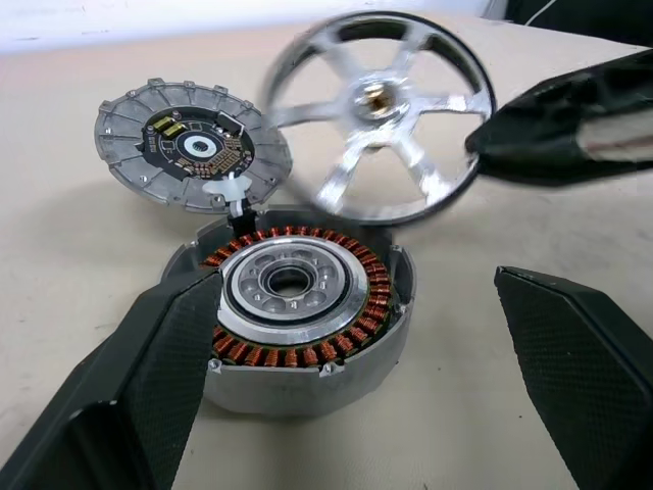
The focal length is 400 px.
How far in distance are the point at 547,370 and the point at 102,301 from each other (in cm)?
16.3

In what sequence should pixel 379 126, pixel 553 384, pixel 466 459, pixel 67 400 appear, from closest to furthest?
pixel 67 400, pixel 553 384, pixel 466 459, pixel 379 126

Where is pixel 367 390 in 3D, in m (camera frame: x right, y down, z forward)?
(0.014, 0.046, 0.128)

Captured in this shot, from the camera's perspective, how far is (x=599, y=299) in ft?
0.24

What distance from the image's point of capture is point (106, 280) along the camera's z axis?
180 mm

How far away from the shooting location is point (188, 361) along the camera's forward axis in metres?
0.08

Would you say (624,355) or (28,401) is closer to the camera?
(624,355)

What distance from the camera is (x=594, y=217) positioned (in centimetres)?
21.5

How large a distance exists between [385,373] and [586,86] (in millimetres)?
105

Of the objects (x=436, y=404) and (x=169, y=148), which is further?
(x=169, y=148)

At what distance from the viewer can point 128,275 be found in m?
0.18

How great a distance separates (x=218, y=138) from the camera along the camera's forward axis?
0.20m

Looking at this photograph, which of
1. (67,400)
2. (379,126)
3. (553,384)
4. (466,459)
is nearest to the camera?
(67,400)

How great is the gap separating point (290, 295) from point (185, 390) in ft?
0.25

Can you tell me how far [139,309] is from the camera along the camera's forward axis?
7.2 cm

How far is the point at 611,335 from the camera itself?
6.5 cm

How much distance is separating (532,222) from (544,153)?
10.0 cm

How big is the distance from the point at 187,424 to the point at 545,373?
0.07m

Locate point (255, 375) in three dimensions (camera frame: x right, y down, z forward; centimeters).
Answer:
(-1.9, 3.5, 10.9)

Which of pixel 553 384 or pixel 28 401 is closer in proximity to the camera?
pixel 553 384

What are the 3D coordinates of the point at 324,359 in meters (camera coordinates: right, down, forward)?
(0.000, 0.034, 0.120)

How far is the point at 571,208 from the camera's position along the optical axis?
22.2 cm

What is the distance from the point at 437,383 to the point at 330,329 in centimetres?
4.1
